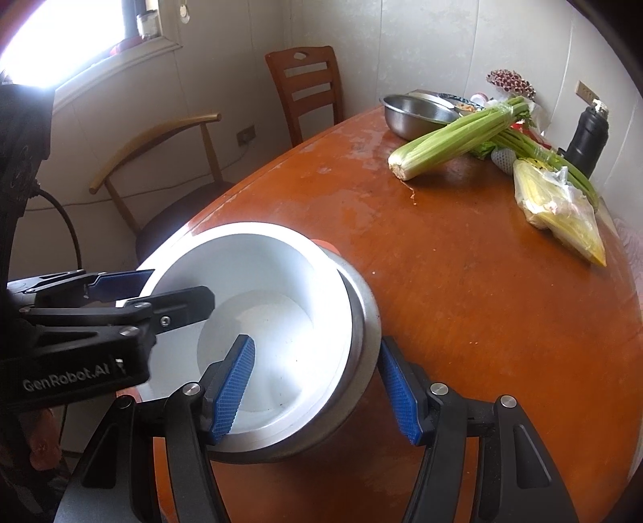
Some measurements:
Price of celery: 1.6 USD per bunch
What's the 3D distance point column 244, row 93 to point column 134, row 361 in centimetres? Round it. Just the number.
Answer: 119
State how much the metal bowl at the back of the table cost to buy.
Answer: Can't tell from the photo.
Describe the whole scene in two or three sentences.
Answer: A reddish-brown table holds nested bowls in the foreground, with celery, a bag of something yellow, a metal bowl and a bottle further back. Black gripper arms with blue pads reach in from the lower edge. Two wooden chairs stand by the pale walls, and bright light comes through a window at the upper left.
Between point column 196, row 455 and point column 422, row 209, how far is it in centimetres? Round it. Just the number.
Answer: 31
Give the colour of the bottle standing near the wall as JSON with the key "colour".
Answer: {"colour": "black"}
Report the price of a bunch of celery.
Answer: 1.6 USD
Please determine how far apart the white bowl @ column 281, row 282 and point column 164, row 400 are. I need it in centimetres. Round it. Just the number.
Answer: 9
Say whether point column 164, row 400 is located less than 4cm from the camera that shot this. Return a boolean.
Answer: False
